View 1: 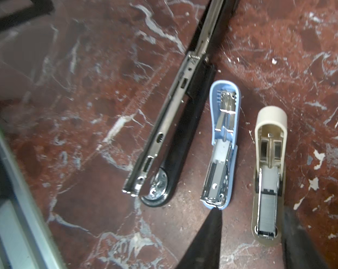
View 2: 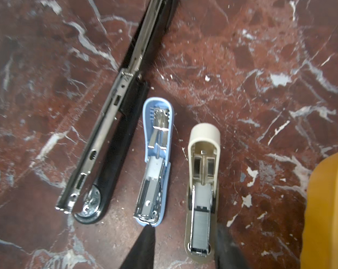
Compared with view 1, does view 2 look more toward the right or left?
right

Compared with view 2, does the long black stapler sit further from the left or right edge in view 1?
left

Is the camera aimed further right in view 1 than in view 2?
no

